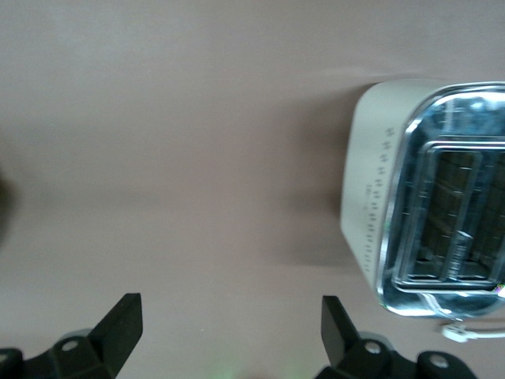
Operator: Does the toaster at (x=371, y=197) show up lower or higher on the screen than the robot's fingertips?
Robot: higher
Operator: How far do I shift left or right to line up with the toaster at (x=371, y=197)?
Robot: 14.3 centimetres right
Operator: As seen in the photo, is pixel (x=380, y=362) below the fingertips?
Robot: yes
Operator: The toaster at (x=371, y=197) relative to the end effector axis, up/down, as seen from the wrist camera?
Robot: 3.1 centimetres up
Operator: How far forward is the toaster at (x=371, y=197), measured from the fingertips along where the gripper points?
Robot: 17.9 centimetres
